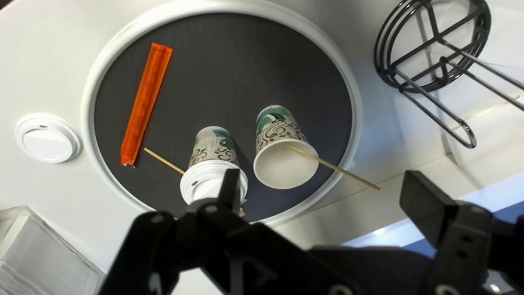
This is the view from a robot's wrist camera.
need width of the cup seen at <284, 169>
Answer: approximately 80 mm
How long is the cup seen at <284, 169> in reality?
Answer: approximately 121 mm
The thin pale wooden stick seen at <152, 153> and the cup seen at <284, 169>: which of them is farther from the lens?
Answer: the thin pale wooden stick
